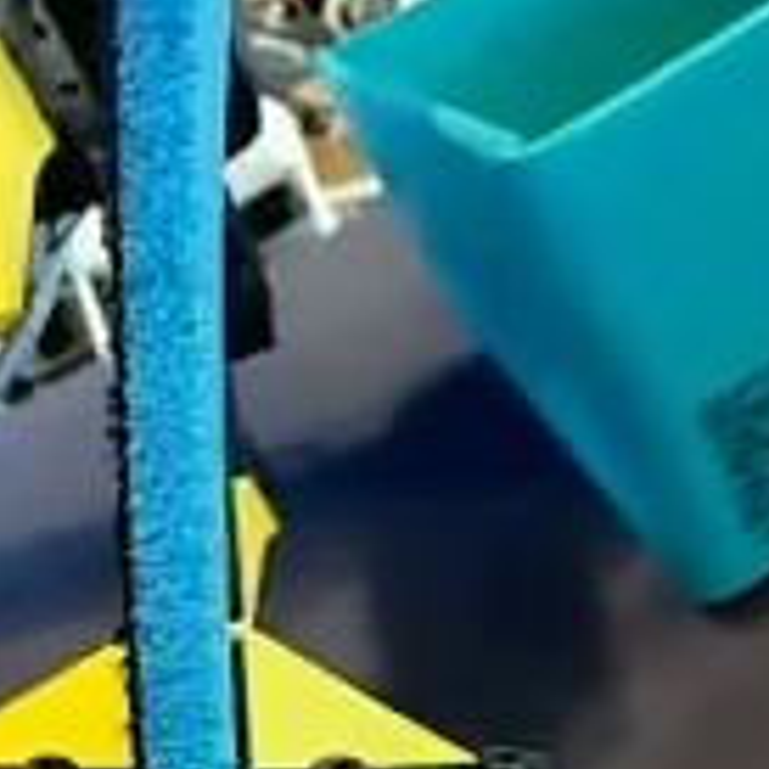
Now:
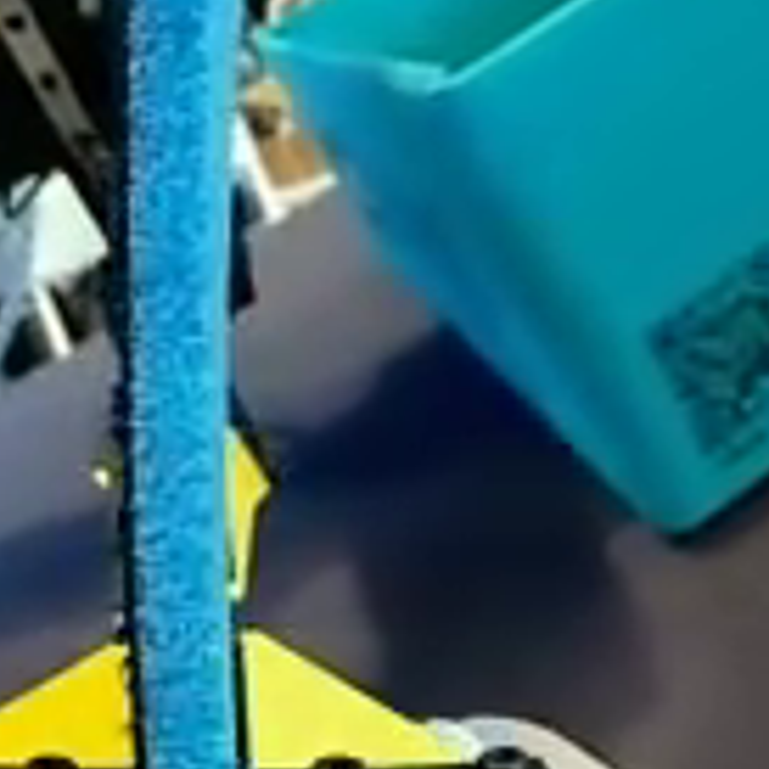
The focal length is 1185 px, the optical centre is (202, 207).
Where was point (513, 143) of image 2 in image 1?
[580, 217]
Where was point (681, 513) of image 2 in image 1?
[719, 584]
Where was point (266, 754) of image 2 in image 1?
on the gripper
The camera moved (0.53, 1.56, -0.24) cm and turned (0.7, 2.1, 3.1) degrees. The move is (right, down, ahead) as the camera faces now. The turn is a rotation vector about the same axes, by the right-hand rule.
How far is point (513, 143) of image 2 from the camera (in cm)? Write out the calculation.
Match in image 1: (580, 217)
Lens distortion: too large to triangulate
Depth: about 26.4 cm
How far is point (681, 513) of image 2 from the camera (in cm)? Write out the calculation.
Match in image 1: (719, 584)
Lens distortion: too large to triangulate
Depth: about 28.7 cm
